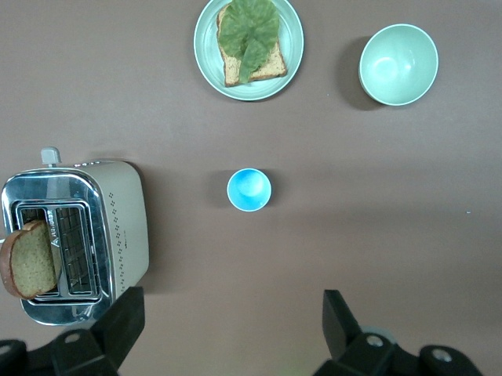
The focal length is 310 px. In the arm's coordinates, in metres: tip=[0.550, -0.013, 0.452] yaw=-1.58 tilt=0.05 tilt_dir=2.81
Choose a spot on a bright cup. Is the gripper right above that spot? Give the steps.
Bright cup: at (250, 189)
Where the gripper would land: (251, 192)
Offset right in the image ≈ -0.002 m
Offset up in the image ≈ 0.006 m
Image right, in the arm's axes = (cos(yaw), sin(yaw)) = (cos(-1.58), sin(-1.58)) = (-0.009, -1.000)
Image up, in the arm's axes = (-sin(yaw), cos(yaw)) = (1.000, -0.009)
Move = offset right × image right + offset up × image up = -0.002 × (-0.009, -1.000) + 0.006 × (1.000, -0.009) = (0.006, 0.002) m
Goal = tip + move = (0.550, -0.013) + (0.006, 0.002) = (0.556, -0.011) m
Distance to move = √(0.006² + 0.002²) = 0.006 m
Lined up (within 0.02 m)? 0.006 < 0.02, so yes
